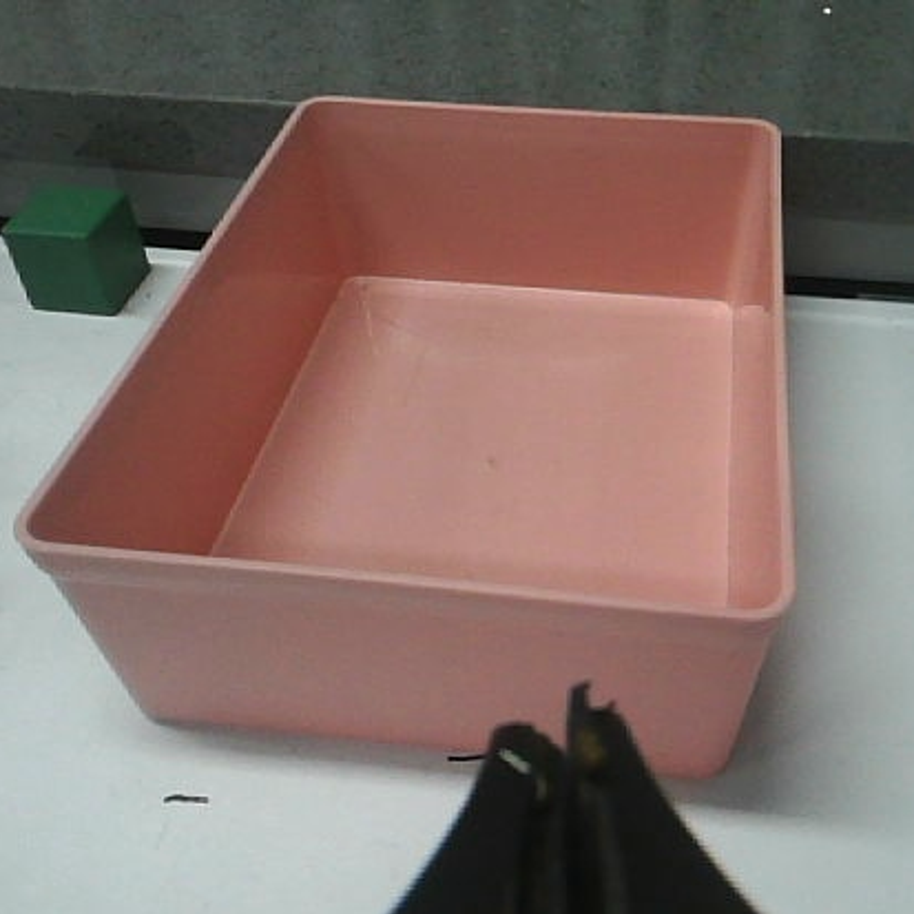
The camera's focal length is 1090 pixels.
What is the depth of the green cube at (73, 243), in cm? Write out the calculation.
Actual span: about 7.2 cm
Edges: (55, 186), (97, 314)
Span in the image = sqrt((97 - 55)^2 + (314 - 186)^2) = 135 px
Depth = focal length * actual span / span in the image = 1090 * 7.2 / 135 = 58.1 cm
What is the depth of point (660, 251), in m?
0.577
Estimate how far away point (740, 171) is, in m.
0.540
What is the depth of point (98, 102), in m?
0.580
